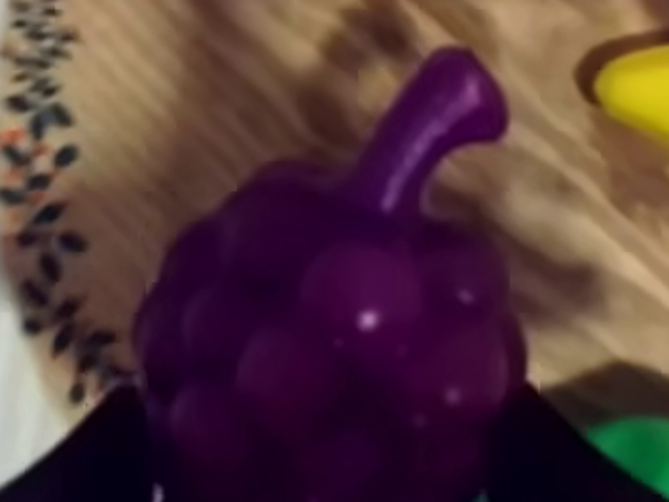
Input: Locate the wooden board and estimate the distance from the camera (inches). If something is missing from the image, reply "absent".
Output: (239, 57), 6.5 inches
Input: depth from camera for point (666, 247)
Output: About 6.6 inches
